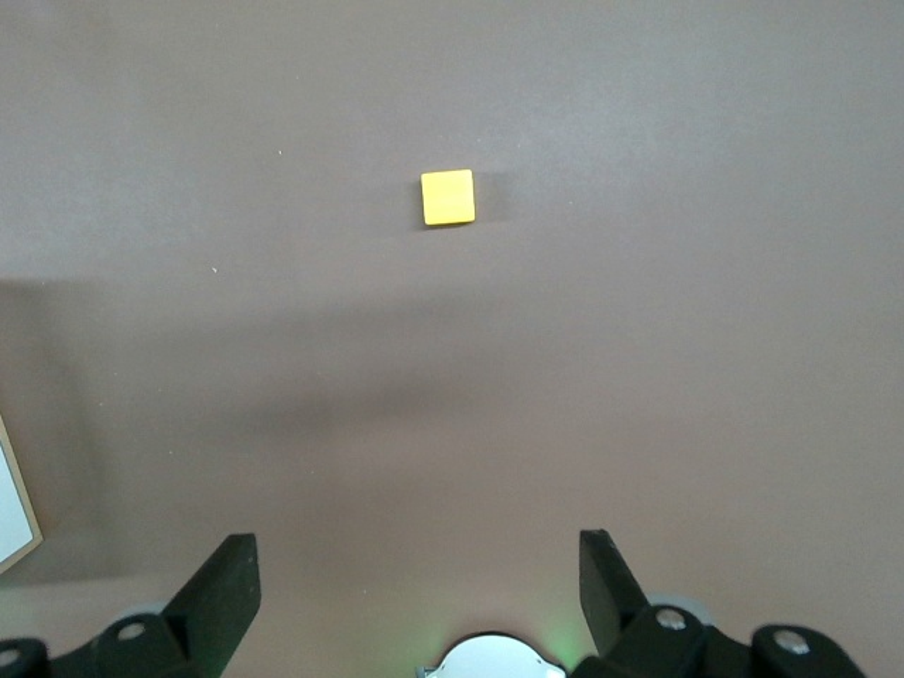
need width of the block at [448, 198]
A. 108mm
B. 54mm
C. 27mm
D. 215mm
B.
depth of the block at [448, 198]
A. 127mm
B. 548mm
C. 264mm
B.
